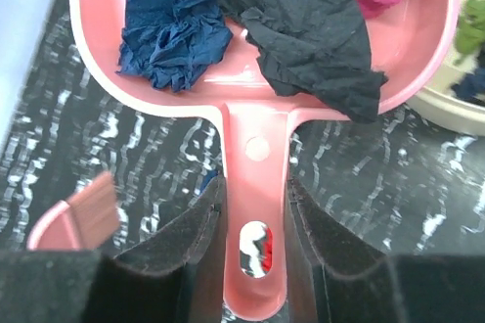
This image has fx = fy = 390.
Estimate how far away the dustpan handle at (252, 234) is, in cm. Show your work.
Actual size ≈ 8.1 cm
Opposite edges: (247, 319), (260, 104)
Size in the image = √((260 - 247)² + (319 - 104)²) = 215 px
Depth = focal length × actual size / size in the image = 390 × 8.1 / 215 = 14.7 cm
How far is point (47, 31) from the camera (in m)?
0.70
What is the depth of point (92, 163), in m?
0.62
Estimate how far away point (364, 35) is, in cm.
12.7
